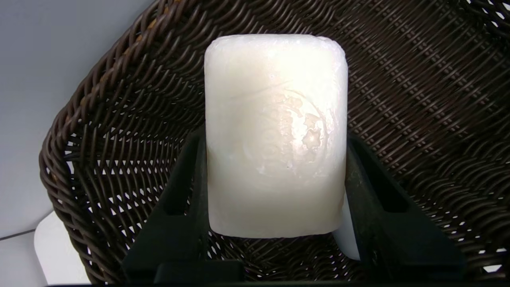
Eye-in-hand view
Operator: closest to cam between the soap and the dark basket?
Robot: the soap
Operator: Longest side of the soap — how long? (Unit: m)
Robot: roughly 0.09 meters
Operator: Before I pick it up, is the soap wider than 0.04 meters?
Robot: yes
